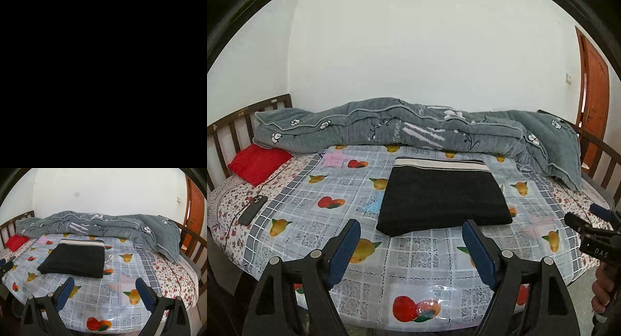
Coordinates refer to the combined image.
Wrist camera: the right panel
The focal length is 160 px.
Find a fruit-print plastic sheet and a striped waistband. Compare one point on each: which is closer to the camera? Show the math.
Fruit-print plastic sheet: pixel (426, 263), depth ≈ 27.0 cm
Striped waistband: pixel (442, 164), depth ≈ 51.1 cm
Comparison: 27.0 < 51.1
Answer: fruit-print plastic sheet
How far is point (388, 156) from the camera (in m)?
0.64
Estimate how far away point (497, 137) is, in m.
0.61
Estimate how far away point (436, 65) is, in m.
0.74
